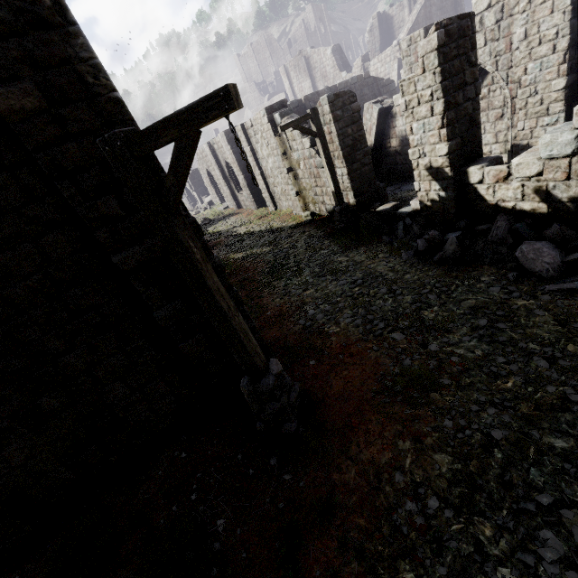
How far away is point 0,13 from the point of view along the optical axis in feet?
10.4

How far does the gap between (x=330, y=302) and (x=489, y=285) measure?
12.1 feet

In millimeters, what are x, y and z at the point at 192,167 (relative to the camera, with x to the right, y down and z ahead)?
(-23900, -30184, 71812)

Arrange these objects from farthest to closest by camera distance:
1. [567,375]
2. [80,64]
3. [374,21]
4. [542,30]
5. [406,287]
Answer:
[374,21] → [542,30] → [406,287] → [567,375] → [80,64]

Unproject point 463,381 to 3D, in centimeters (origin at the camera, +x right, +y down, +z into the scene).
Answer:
(279, 148, 462)

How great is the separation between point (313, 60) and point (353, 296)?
4159cm

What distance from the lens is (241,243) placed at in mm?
16828

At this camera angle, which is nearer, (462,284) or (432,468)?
(432,468)

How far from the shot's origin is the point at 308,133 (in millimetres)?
10336

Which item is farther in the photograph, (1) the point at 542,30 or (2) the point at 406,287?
(1) the point at 542,30

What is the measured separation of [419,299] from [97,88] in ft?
22.7

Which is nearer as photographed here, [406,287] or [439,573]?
[439,573]

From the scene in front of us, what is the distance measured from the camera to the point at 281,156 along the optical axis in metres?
15.8

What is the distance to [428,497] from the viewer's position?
3.48 meters

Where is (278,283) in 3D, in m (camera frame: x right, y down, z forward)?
(-0.37, -0.21, 10.22)

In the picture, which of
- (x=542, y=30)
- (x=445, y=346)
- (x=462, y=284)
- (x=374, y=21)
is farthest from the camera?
(x=374, y=21)

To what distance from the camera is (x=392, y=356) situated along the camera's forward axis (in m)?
5.59

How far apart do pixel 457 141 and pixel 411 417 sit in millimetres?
7067

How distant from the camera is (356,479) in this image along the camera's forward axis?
3932 mm

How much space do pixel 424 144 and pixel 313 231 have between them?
666 centimetres

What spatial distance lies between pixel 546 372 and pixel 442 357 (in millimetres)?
1399

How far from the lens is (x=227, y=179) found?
27.6 metres

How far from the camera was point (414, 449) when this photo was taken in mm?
3998
